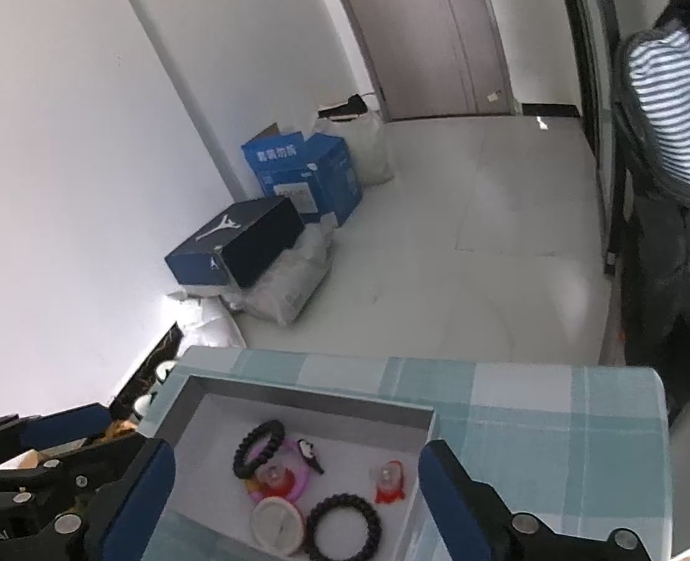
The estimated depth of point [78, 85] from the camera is 76 cm.
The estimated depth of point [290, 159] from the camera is 126 cm.
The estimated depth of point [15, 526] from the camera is 7 cm.
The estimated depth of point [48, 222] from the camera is 74 cm.
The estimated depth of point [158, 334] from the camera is 104 cm.
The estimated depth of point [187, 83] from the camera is 111 cm.
